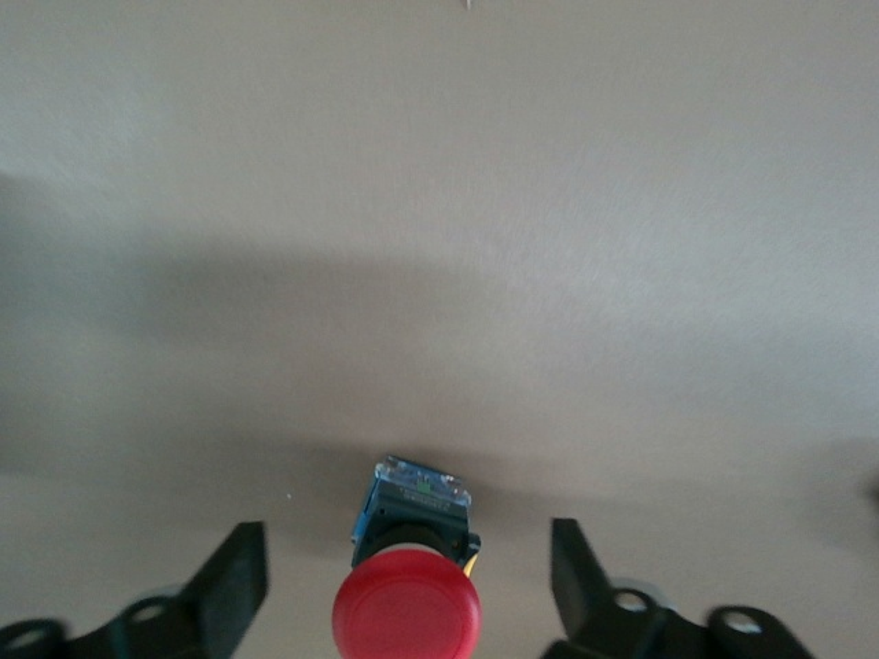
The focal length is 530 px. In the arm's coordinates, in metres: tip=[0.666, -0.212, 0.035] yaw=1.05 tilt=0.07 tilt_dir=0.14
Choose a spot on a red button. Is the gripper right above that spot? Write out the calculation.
Red button: at (408, 610)
Spot straight below the gripper: (410, 536)
Offset right in the picture ≈ 0.000 m
Offset up in the picture ≈ 0.000 m
Picture right, in the arm's axes = (cos(yaw), sin(yaw)) = (cos(1.05), sin(1.05)) = (0.498, 0.867)
Picture up, in the arm's axes = (-sin(yaw), cos(yaw)) = (-0.867, 0.498)
Move = offset right × picture right + offset up × picture up = 0.000 × (0.498, 0.867) + 0.000 × (-0.867, 0.498) = (0.000, 0.000) m
Target = tip + move = (0.666, -0.212) + (0.000, 0.000) = (0.666, -0.212) m
Length of the move = √(0.000² + 0.000²) = 0.000 m
Lined up (within 0.02 m)? 0.000 < 0.02, so yes
